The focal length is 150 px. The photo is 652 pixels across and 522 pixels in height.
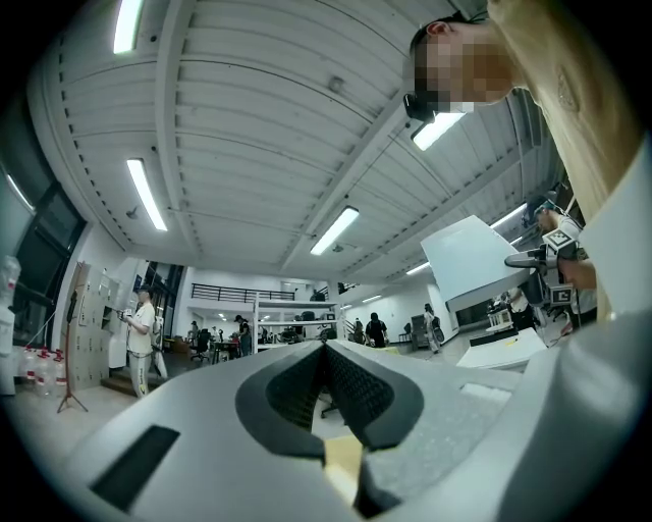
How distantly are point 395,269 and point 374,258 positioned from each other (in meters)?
1.805

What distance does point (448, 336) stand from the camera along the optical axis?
15.071 feet

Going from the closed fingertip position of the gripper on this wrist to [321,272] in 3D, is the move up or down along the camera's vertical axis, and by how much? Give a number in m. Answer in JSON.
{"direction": "down", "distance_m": 0.351}

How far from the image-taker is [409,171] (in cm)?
191.5

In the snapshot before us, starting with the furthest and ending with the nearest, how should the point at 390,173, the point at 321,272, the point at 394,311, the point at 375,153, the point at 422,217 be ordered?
the point at 394,311, the point at 321,272, the point at 422,217, the point at 390,173, the point at 375,153

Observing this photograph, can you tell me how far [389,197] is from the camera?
7.687ft

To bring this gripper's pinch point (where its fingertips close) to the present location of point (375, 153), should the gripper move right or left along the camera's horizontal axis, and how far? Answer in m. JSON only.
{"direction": "right", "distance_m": 0.586}

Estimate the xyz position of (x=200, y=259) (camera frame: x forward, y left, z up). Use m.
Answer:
(3.099, 3.063, -0.001)

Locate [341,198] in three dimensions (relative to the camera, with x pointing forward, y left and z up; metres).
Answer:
(2.299, -0.216, 0.950)

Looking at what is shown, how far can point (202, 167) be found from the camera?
1.473m

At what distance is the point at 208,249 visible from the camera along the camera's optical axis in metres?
3.040

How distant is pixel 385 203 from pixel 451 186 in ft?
4.196

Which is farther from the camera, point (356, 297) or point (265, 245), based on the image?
point (356, 297)

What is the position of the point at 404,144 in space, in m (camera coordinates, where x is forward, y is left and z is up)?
(1.545, -0.959, 1.435)

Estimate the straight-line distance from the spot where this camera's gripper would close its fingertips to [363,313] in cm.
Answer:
667.1

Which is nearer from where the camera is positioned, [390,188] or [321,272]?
[390,188]

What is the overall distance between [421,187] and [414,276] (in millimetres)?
3893

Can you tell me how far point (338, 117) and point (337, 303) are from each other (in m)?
3.751

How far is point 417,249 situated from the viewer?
159.72 inches

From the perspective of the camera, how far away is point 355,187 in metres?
2.125

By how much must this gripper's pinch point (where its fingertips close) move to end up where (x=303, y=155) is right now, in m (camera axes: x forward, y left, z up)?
(1.507, 0.301, 1.284)

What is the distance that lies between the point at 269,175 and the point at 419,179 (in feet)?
7.167

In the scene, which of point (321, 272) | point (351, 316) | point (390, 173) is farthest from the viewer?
point (351, 316)

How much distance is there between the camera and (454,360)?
9.362 feet

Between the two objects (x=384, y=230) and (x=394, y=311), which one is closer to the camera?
(x=384, y=230)

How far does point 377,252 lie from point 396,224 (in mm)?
1011

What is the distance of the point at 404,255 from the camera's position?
14.151 ft
